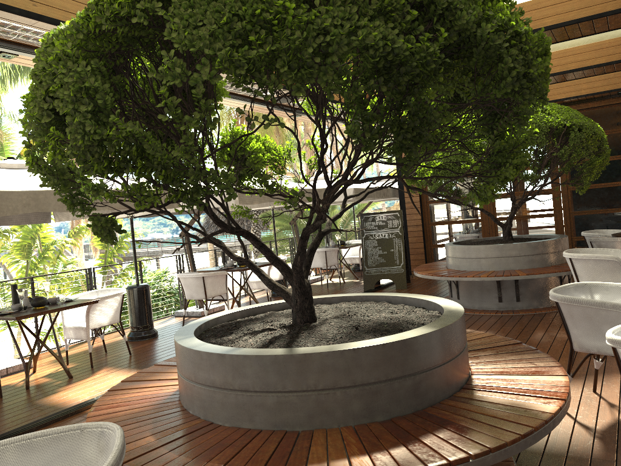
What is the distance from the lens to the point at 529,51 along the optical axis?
2.07 metres

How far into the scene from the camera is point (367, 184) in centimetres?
1084

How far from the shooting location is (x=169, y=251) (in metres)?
45.3

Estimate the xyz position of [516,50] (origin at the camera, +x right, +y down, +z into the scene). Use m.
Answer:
(0.75, -0.63, 1.96)

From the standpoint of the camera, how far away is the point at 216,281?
7.67 m

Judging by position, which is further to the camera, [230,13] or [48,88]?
[48,88]

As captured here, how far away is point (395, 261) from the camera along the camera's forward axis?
9.58m

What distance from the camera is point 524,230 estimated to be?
10036mm

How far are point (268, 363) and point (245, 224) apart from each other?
2449 centimetres

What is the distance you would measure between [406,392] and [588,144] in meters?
5.10

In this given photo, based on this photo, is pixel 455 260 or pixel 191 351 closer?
pixel 191 351

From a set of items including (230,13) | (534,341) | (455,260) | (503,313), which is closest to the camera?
(230,13)

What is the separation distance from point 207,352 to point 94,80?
1286 millimetres

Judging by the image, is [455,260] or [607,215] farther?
[607,215]

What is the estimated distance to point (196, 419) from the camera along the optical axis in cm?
253

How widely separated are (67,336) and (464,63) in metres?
5.46

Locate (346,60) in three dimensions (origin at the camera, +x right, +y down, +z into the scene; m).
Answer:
(0.24, -1.10, 3.64)

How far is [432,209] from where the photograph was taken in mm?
10921

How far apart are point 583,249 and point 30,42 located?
583 cm

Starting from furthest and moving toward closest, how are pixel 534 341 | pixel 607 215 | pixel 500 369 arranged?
pixel 607 215 → pixel 534 341 → pixel 500 369

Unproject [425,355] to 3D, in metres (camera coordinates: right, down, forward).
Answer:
(0.52, 0.60, 2.43)

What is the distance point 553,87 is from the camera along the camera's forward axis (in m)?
9.11

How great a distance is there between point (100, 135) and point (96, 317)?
4.65m
